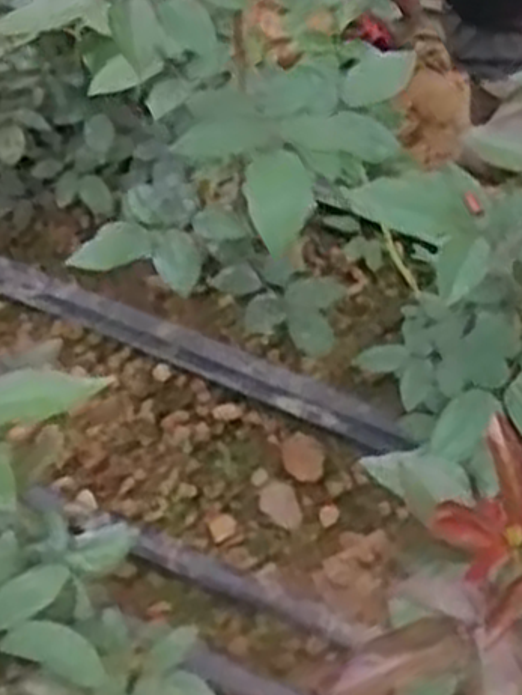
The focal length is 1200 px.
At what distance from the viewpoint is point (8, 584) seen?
1.945ft

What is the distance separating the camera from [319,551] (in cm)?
104.3

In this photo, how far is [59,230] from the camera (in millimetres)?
1173

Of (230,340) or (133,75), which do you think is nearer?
(133,75)

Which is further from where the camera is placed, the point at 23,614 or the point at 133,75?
the point at 133,75

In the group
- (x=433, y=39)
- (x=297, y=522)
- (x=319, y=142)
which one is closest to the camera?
(x=319, y=142)

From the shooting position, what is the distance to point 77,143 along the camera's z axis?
1.084m

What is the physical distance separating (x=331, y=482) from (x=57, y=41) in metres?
0.442

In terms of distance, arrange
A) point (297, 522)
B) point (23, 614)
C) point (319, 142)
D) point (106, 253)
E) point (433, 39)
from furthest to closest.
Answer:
point (433, 39), point (297, 522), point (106, 253), point (319, 142), point (23, 614)

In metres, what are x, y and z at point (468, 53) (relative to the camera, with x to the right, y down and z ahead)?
(0.245, -0.348, 1.378)

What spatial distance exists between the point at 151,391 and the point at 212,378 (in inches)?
2.19

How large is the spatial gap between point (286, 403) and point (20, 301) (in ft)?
0.862

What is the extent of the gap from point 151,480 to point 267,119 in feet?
1.431

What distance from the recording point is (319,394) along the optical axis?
1.082 m

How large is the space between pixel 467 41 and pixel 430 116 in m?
0.368

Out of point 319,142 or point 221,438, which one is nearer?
point 319,142

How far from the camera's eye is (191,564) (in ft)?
3.287

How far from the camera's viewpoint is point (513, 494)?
0.443 m

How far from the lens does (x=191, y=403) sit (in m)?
1.093

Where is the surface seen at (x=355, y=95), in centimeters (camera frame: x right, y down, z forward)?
(6.7, -18.0, 84.4)

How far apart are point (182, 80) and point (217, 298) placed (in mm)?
393

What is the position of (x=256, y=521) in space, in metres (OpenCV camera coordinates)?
(-0.002, 0.146, 1.048)

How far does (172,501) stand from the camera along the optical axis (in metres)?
1.050
